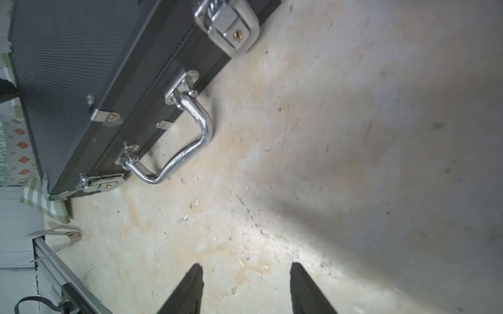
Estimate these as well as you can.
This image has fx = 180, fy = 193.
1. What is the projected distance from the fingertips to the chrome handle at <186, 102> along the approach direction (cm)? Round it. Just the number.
7
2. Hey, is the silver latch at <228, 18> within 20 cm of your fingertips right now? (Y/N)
Y
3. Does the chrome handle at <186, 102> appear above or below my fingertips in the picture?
above
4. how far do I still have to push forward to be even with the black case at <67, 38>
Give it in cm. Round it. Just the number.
11
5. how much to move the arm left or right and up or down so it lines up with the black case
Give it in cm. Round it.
15 to the left / 11 up
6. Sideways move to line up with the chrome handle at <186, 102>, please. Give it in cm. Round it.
5 to the left
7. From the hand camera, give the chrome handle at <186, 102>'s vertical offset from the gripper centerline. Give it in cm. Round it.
7 up
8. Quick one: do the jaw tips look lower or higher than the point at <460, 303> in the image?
higher
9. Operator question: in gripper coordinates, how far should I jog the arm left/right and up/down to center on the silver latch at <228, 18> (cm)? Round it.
1 to the left / 11 up
